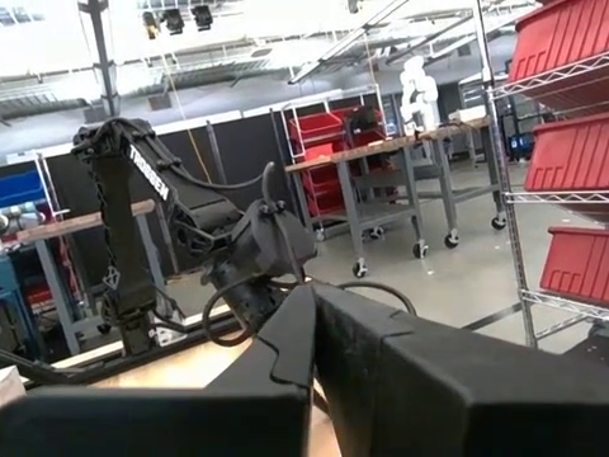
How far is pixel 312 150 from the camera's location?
4.014 meters

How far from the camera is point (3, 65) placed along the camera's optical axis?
11.860ft

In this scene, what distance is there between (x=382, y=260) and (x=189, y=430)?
11.754 feet

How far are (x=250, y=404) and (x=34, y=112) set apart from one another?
5.337 meters

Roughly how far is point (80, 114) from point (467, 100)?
13.905 feet

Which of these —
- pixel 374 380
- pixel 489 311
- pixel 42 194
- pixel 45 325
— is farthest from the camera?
pixel 42 194

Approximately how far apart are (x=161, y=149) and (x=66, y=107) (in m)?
4.776

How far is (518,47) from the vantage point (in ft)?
4.257

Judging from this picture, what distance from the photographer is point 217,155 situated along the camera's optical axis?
410.1 cm

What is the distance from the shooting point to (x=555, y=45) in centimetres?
117.8

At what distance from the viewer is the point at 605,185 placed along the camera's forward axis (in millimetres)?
1122

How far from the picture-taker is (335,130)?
4.082 meters

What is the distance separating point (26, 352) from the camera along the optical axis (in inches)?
97.56

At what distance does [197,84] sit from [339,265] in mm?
2703

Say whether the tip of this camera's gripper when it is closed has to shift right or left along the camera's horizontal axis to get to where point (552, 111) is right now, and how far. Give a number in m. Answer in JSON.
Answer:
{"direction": "right", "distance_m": 0.766}

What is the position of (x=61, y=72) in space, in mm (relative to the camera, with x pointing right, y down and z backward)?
(-2483, -1588, -3996)

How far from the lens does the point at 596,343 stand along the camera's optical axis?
74.0cm

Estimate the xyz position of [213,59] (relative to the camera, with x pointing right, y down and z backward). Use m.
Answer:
(-1.009, -1.869, -4.478)

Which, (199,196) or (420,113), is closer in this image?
(199,196)

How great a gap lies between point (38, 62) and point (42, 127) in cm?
85.3

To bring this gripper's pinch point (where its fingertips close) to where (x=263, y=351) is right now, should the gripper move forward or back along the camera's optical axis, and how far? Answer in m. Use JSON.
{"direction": "back", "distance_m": 0.040}

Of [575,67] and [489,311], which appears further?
[489,311]

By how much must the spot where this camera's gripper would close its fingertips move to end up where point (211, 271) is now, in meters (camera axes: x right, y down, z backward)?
(-0.105, 0.028, -0.339)

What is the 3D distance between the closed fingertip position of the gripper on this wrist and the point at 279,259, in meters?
0.280

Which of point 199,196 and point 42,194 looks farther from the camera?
point 42,194

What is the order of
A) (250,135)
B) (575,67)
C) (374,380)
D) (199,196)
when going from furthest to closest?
1. (250,135)
2. (575,67)
3. (199,196)
4. (374,380)

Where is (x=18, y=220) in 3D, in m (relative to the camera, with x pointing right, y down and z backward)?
(-1.865, -0.054, -2.521)
